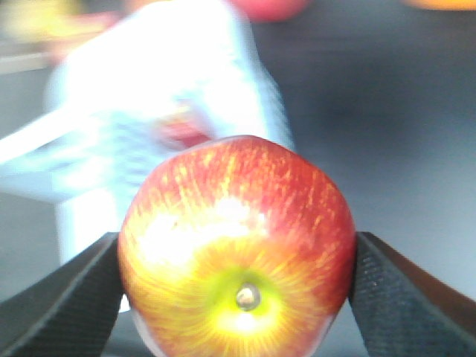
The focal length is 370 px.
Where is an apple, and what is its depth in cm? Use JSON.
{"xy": [236, 242], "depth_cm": 9.9}
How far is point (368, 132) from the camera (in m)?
0.41
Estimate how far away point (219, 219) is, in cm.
10.1
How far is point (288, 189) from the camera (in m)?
0.11
